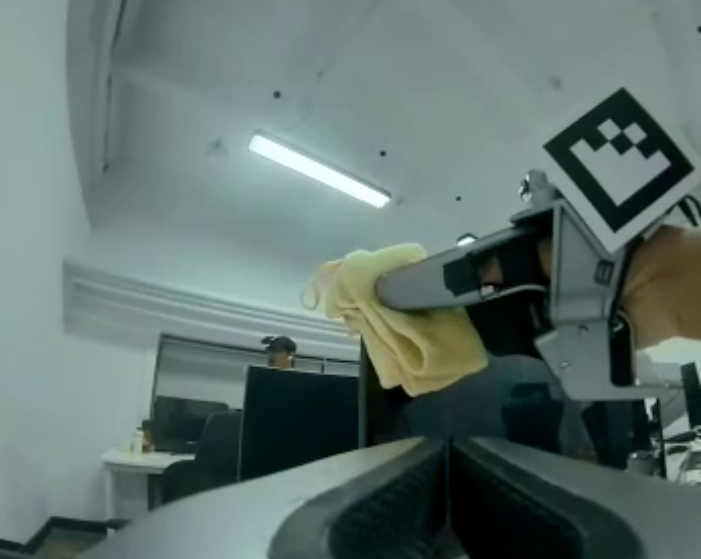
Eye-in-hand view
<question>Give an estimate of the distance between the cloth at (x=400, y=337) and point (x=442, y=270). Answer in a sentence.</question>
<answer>My estimate is 58 millimeters.</answer>
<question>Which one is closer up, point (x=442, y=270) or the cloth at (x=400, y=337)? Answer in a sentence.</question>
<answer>It's point (x=442, y=270).</answer>
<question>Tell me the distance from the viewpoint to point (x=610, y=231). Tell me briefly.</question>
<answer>Somewhere near 91 millimeters.</answer>
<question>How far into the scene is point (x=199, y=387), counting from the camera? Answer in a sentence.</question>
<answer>The camera is 3061 millimeters from point (x=199, y=387).</answer>
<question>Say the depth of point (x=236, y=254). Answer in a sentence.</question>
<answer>It's roughly 3371 millimeters from the lens.</answer>
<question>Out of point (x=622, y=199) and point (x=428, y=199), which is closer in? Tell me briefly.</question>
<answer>Looks like point (x=622, y=199).</answer>
